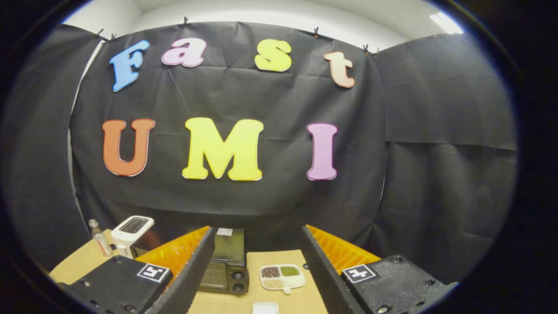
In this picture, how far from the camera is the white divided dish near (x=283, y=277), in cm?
That's 48.7 centimetres.
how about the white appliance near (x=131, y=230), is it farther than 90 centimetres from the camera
nope
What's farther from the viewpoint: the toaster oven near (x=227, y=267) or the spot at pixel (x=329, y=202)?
The spot at pixel (x=329, y=202), by depth.
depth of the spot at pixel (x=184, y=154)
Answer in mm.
Approximately 692 millimetres.
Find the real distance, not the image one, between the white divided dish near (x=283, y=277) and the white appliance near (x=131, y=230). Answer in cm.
The distance is about 58.4 centimetres.
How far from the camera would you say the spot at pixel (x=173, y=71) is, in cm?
67.3 centimetres from the camera.
